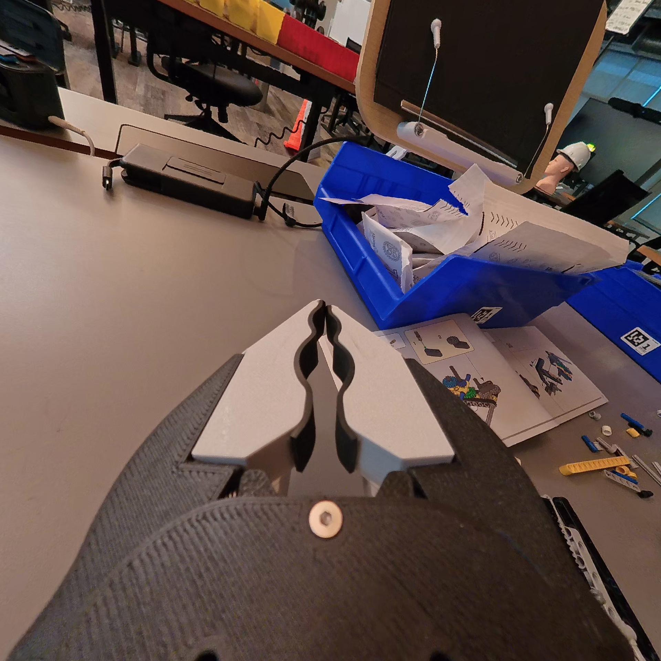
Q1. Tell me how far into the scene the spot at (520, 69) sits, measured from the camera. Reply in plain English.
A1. That's 34.0 centimetres.

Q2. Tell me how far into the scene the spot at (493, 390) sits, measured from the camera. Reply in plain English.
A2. That's 24.3 centimetres.

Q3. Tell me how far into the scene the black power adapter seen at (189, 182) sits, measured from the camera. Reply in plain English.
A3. That's 28.7 centimetres.

